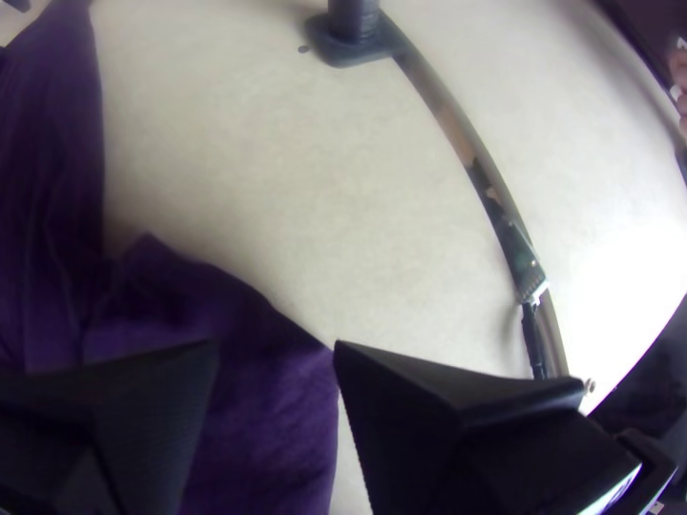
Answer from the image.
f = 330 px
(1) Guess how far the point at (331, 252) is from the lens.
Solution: approximately 142 millimetres
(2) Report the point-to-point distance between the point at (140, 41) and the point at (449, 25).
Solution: approximately 214 millimetres
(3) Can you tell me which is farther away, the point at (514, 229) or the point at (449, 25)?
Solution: the point at (449, 25)
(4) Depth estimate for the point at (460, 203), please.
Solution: approximately 149 millimetres
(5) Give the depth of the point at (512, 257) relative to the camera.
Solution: approximately 145 millimetres
